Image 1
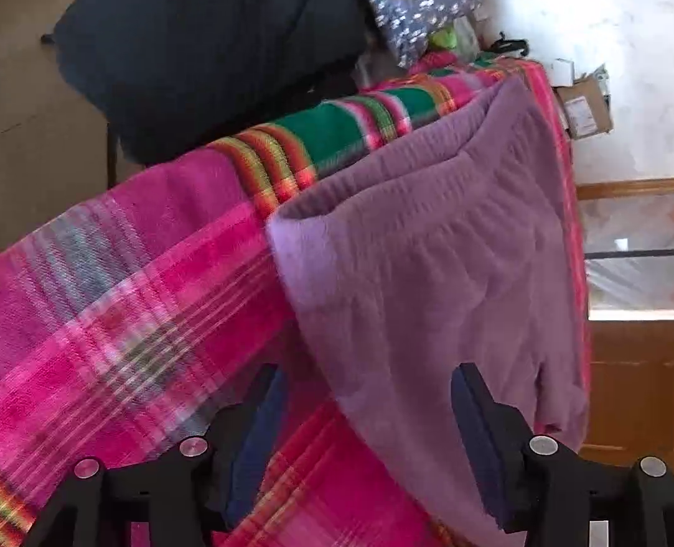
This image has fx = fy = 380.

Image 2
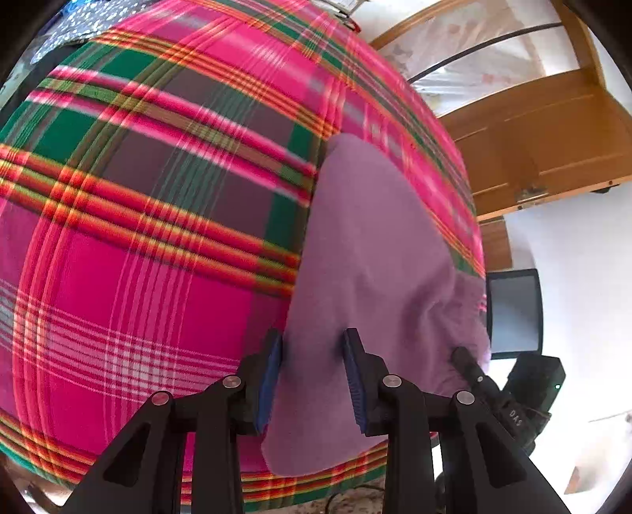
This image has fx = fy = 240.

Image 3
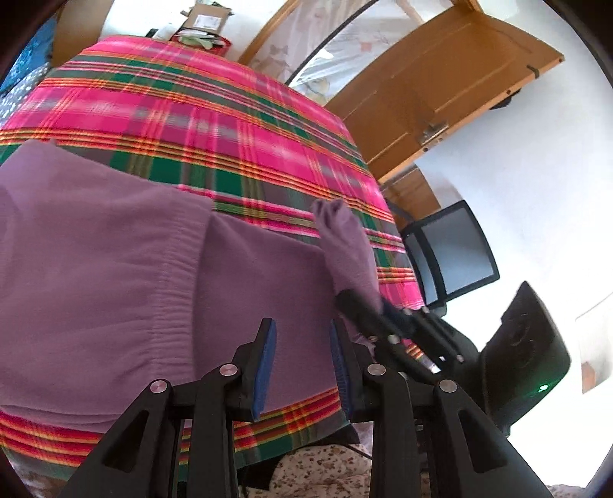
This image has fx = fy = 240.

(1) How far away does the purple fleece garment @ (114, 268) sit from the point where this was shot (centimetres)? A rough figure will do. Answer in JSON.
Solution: {"answer_cm": 12}
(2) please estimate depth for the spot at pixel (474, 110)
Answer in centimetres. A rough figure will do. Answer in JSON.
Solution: {"answer_cm": 75}
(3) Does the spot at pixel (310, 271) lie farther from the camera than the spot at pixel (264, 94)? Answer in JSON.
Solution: {"answer": false}
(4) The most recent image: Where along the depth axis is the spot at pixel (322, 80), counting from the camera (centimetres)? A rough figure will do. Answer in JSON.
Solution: {"answer_cm": 133}
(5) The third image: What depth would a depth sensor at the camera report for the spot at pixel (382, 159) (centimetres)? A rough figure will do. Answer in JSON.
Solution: {"answer_cm": 115}
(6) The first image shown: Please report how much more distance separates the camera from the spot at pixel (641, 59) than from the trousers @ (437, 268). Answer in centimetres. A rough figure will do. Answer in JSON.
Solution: {"answer_cm": 70}
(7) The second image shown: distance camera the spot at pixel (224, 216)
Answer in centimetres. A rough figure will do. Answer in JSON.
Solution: {"answer_cm": 13}
